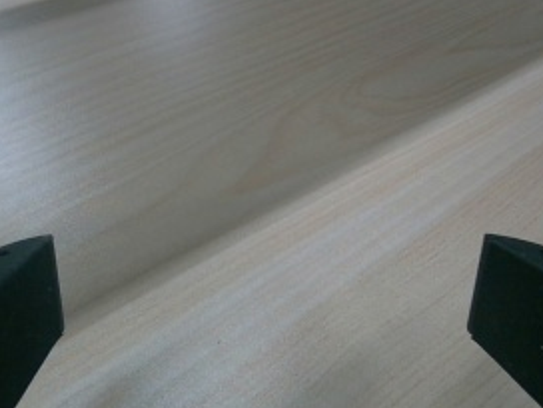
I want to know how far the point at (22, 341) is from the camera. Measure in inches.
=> 2.9
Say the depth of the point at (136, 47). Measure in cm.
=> 26.0
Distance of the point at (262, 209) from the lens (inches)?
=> 7.3
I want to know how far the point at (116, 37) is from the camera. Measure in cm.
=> 26.6
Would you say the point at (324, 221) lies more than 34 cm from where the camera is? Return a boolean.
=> false
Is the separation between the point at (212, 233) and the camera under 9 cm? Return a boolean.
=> false
